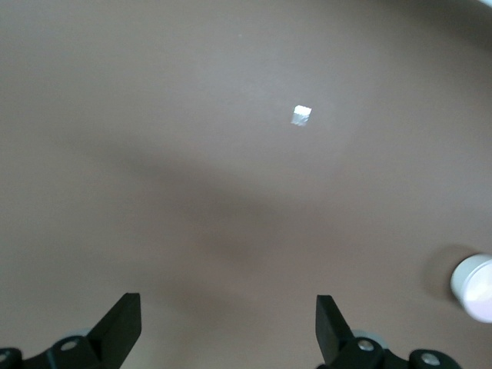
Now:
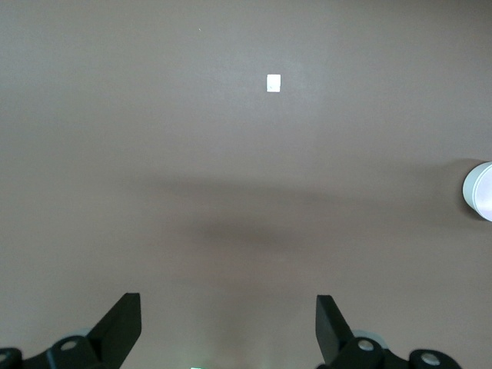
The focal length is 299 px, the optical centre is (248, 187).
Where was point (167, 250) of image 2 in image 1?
[134, 258]
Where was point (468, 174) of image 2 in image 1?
[462, 262]
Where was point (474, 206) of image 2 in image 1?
[460, 296]
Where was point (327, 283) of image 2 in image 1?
[294, 333]
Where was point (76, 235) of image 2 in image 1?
[33, 215]
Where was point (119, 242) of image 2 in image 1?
[82, 236]
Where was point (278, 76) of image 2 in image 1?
[308, 110]
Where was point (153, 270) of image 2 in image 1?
[111, 276]
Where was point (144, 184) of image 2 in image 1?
[128, 181]
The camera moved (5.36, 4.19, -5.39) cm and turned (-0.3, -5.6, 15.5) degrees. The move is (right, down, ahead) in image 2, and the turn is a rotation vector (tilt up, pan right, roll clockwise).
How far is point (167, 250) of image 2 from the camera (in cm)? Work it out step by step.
Same point in image 1: (134, 258)
Lens distortion: small
Without the rotation = (134, 258) rotated by (0.3, 5.6, -15.5) degrees = (188, 278)
Disparity in y = 278 − 250 = 28 px
Pixels from centre = 278 − 187 = 91 px
Depth = (focal length × move down − pixels from centre × move ahead) ÷ disparity = (299 × 4.19 − 91 × (-5.39)) ÷ 28 = (1252.81 − (-490.49)) ÷ 28 = 1743.3 ÷ 28 = 62.3 cm
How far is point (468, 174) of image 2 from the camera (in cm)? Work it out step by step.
Same point in image 1: (462, 262)
Lens distortion: small
Without the rotation = (462, 262) rotated by (0.3, 5.6, -15.5) degrees = (523, 198)
Disparity in x = 523 − 468 = 55 px
Pixels from centre = 523 − 248 = 275 px
Depth = (focal length × move right − pixels from centre × move ahead) ÷ disparity = (299 × 5.36 − 275 × (-5.39)) ÷ 55 = (1602.64 − (-1482.25)) ÷ 55 = 3084.89 ÷ 55 = 56.1 cm
